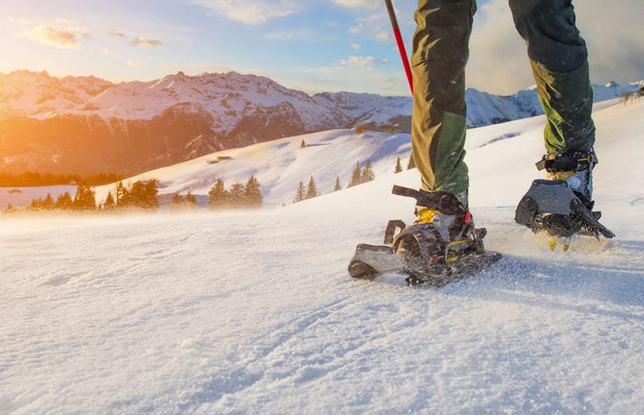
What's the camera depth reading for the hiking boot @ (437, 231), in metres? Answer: Looks like 1.52 meters.
